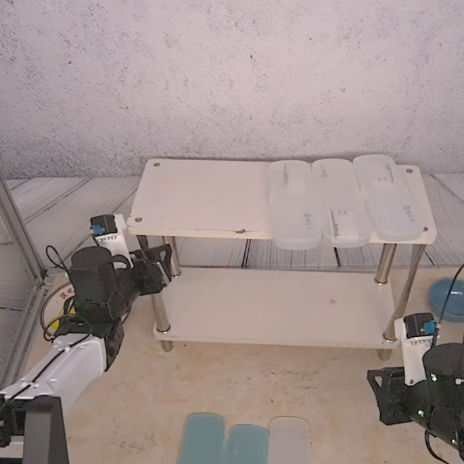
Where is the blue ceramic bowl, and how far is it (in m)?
(452, 299), 1.132 m
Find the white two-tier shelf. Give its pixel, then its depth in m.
(217, 266), 1.276 m
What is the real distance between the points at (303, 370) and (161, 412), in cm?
29.6
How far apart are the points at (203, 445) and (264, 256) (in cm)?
50.2
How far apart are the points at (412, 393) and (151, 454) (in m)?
0.51
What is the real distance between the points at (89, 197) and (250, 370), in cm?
51.6
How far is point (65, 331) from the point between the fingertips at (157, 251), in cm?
27.4
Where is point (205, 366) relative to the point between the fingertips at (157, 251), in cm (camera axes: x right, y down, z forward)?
7.5, 22.5, 14.4
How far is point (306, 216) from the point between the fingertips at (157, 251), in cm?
28.4
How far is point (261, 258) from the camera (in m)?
1.25
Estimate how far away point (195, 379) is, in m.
1.05
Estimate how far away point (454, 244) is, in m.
1.23
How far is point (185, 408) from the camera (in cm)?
100.6
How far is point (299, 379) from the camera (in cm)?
104.3
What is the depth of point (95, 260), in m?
0.72
